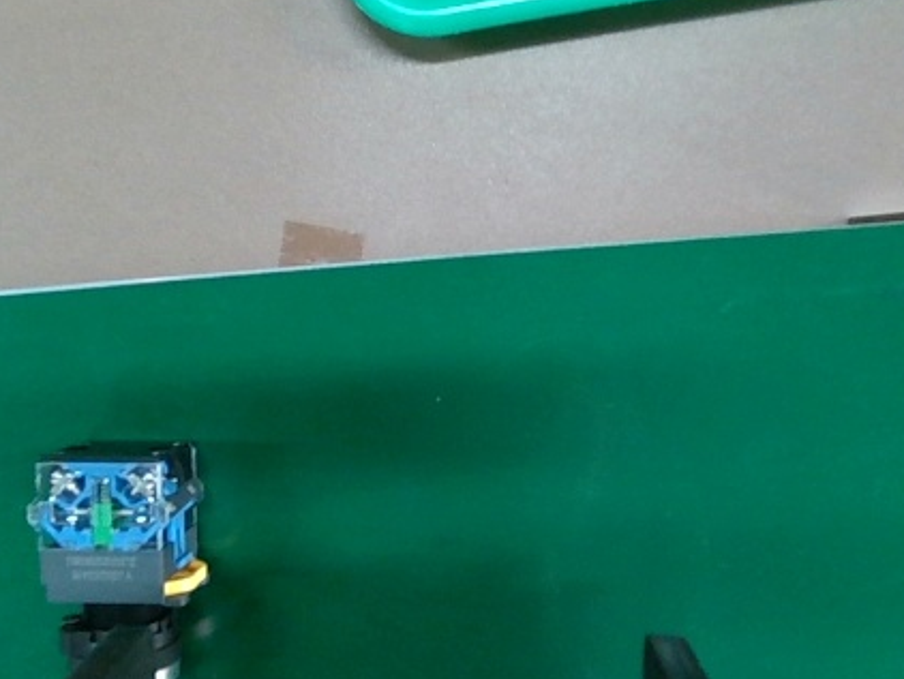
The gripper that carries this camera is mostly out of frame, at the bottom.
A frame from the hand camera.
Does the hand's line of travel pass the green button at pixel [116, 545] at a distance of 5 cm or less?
No
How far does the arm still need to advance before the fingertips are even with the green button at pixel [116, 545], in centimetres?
4.9
